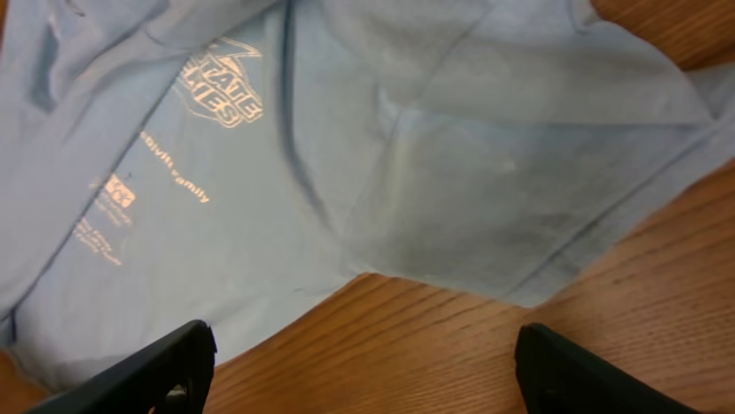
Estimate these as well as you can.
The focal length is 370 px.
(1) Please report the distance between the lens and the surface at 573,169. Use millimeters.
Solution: Roughly 189 millimeters.
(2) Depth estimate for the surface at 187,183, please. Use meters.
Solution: Roughly 0.266 meters.
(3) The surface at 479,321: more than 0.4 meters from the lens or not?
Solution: No.
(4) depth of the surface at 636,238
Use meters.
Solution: Roughly 0.193 meters.
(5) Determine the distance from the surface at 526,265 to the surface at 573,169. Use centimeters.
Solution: Roughly 5.9 centimeters.
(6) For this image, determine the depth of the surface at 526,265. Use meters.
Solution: Roughly 0.212 meters.
